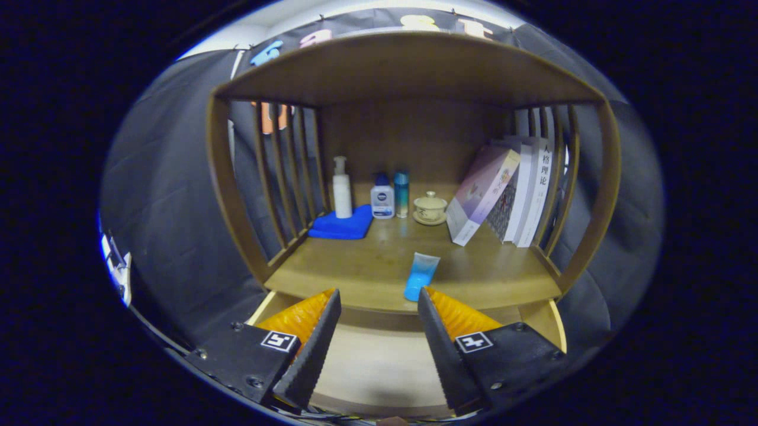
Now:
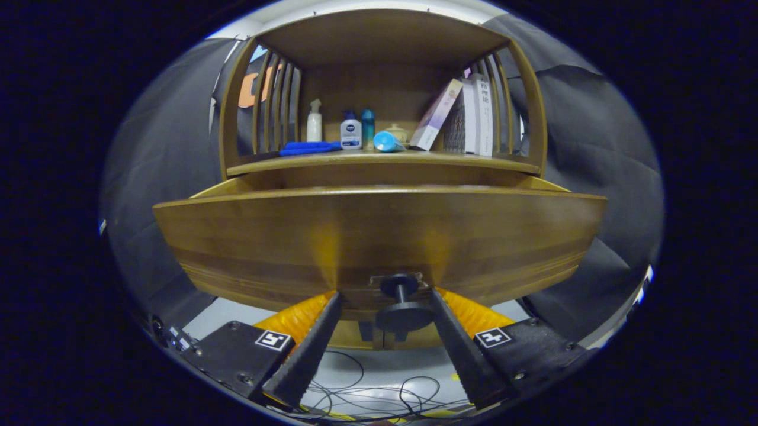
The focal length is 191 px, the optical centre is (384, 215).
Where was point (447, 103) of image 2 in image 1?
[496, 190]
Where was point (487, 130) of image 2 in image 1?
[532, 222]
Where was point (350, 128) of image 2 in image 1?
[382, 196]
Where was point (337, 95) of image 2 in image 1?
[363, 143]
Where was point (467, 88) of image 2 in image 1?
[525, 161]
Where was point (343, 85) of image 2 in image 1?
[369, 133]
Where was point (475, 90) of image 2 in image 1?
[534, 164]
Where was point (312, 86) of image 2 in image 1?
[333, 131]
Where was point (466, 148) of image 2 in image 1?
[505, 237]
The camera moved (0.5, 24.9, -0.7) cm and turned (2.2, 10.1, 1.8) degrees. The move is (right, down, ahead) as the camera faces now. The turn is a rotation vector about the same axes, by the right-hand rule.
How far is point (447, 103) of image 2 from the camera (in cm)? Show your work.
Same point in image 1: (496, 190)
Lens distortion: too large to triangulate
Estimated depth ~ 34.6 cm
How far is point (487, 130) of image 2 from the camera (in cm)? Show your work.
Same point in image 1: (532, 222)
Lens distortion: too large to triangulate
Estimated depth ~ 36.3 cm
